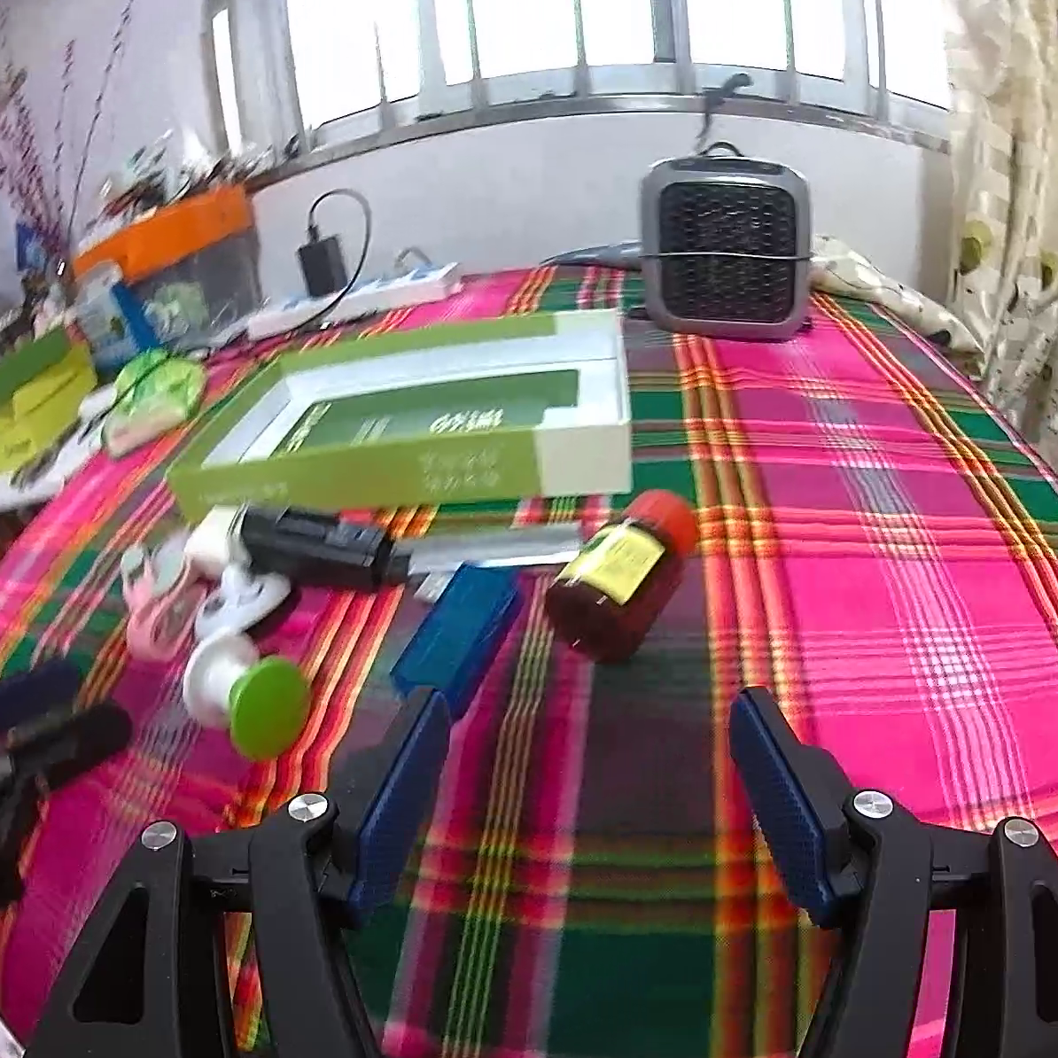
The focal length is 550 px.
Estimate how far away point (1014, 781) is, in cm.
11.7
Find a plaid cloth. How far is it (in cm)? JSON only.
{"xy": [590, 938], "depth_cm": 10.7}
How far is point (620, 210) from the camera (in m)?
0.62
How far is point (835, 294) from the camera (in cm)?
45.5
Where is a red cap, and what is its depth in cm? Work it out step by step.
Location: (665, 510)
Endpoints: (638, 496), (698, 539)
Apparent size = √((698 − 638)² + (539 − 496)²) = 74 px
Actual size ≈ 2.5 cm
Depth = focal length × actual size ÷ apparent size = 550 × 2.5 ÷ 74 = 18.6 cm
